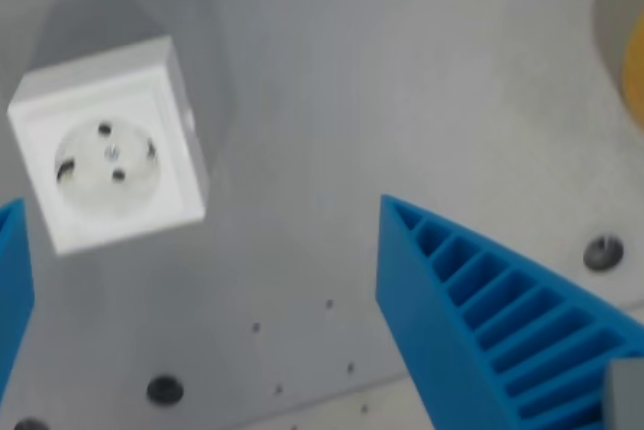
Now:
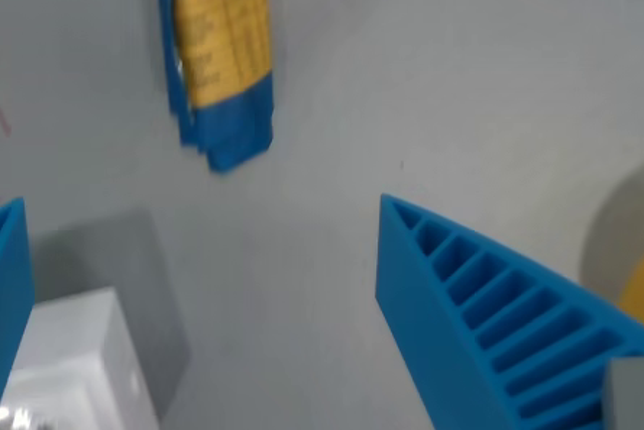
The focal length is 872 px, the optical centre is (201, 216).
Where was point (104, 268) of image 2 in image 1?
[161, 14]
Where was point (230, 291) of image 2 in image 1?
[275, 40]
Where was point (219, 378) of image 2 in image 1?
[262, 128]
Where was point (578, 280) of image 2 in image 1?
[587, 27]
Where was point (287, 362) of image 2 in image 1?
[324, 111]
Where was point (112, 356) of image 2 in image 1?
[173, 79]
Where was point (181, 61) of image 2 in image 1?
out of view
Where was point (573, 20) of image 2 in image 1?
out of view
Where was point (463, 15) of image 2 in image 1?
out of view
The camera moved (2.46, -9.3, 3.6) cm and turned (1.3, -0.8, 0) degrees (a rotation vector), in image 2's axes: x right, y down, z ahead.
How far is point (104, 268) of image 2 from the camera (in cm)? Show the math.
Same point in image 1: (161, 14)
Lens distortion: small
Without the rotation = (161, 14) rotated by (-1.3, 0.8, 0) degrees = (173, 35)
Parallax in y = 35 - 268 = -233 px
Pixels from centre = 35 - 216 = -181 px
Depth = (focal length * move down - pixels from centre * move ahead) / parallax = (872 * (-9.3) - (-181) * 3.6) / (-233) = (-8109.6 - (-651.6)) / (-233) = -7458 / (-233) = 32.0 cm
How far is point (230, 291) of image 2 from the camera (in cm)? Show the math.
Same point in image 1: (275, 40)
Lens distortion: small
Without the rotation = (275, 40) rotated by (-1.3, 0.8, 0) degrees = (287, 60)
Parallax in y = 60 - 291 = -231 px
Pixels from centre = 60 - 216 = -156 px
Depth = (focal length * move down - pixels from centre * move ahead) / parallax = (872 * (-9.3) - (-156) * 3.6) / (-231) = (-8109.6 - (-561.6)) / (-231) = -7548 / (-231) = 32.7 cm
